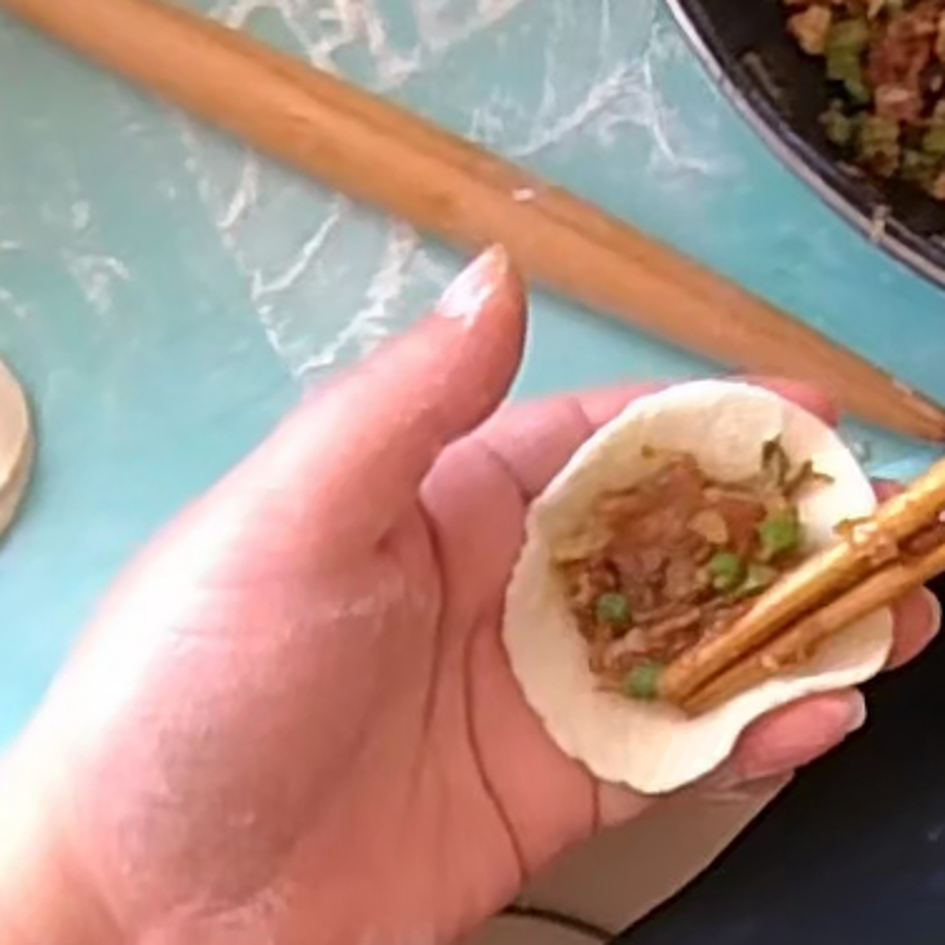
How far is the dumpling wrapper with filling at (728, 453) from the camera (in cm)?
22.9
